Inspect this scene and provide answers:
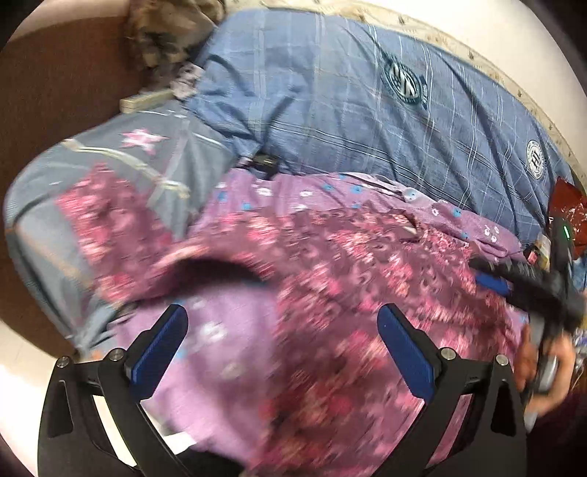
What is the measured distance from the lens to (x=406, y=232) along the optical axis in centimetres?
34.7

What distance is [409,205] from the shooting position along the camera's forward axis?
0.420 metres

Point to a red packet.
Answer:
(566,209)

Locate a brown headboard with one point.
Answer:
(55,91)

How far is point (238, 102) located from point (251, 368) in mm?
499

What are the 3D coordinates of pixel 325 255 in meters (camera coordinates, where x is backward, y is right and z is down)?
(-0.294, 0.057, 0.020)

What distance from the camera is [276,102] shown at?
0.426m

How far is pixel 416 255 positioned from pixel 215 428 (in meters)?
0.351

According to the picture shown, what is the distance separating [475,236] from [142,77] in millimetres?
918

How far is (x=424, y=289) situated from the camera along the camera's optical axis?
0.883ft

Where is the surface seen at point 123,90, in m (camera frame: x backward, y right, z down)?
(-0.355, -0.387, -0.364)

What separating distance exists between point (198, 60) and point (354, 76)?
399 millimetres

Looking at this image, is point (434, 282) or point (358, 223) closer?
point (434, 282)

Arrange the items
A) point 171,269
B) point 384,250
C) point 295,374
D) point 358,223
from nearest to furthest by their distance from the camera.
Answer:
point 295,374 < point 171,269 < point 384,250 < point 358,223

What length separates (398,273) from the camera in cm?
28.4

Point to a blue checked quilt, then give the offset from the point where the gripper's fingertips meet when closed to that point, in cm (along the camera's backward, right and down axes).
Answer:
(367, 109), offset (-27.3, 18.2, -31.5)

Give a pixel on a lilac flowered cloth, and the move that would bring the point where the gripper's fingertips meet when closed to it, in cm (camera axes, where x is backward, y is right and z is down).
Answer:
(228,345), offset (-8.0, -5.5, 7.3)

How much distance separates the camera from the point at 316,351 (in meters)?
0.209

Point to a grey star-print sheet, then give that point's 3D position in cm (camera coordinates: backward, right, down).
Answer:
(139, 154), at (-30.2, -23.7, -14.3)

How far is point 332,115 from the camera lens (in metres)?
0.426

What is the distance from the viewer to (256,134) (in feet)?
1.478
